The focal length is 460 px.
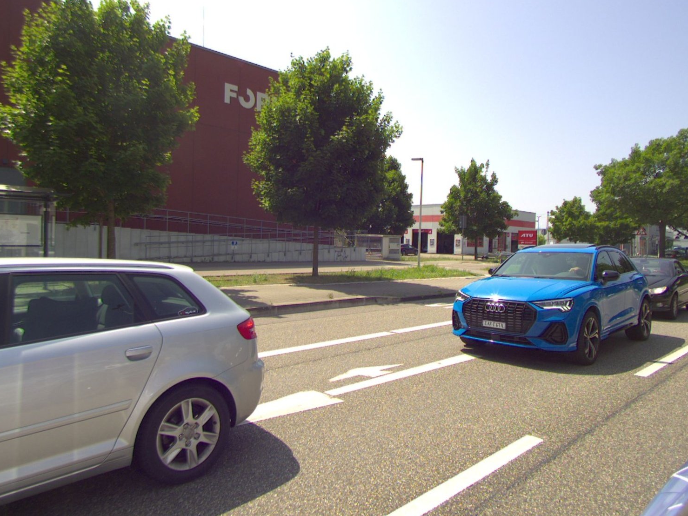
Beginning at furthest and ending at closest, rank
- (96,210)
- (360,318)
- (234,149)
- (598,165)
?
1. (598,165)
2. (234,149)
3. (96,210)
4. (360,318)

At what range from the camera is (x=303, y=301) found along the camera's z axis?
11.4 metres

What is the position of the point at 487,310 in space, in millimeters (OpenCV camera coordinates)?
(2017, 712, 6659)

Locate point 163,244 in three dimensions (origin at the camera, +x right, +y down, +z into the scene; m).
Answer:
(-9.37, -0.65, 23.48)

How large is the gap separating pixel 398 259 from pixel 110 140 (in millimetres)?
24035

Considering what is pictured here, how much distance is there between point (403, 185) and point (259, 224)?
1719cm

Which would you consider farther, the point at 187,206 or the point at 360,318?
the point at 187,206

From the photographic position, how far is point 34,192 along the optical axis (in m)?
10.3

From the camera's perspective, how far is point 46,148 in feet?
34.5

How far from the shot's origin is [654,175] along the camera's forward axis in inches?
1418

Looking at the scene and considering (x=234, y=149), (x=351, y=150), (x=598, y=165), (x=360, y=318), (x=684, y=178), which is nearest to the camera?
(x=360, y=318)

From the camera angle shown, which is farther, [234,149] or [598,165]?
[598,165]

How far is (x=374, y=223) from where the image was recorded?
4158cm

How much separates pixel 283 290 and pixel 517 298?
7.98 metres

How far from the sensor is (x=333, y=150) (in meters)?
15.4

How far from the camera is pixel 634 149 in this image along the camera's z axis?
3826cm

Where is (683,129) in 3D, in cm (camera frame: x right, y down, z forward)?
(2608, -957, 3697)

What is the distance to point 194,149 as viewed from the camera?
2616 cm

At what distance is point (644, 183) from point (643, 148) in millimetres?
6124

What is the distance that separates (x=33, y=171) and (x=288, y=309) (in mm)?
6877

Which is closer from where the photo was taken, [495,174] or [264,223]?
[264,223]

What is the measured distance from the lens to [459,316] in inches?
276

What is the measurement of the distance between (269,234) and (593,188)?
32.1 meters
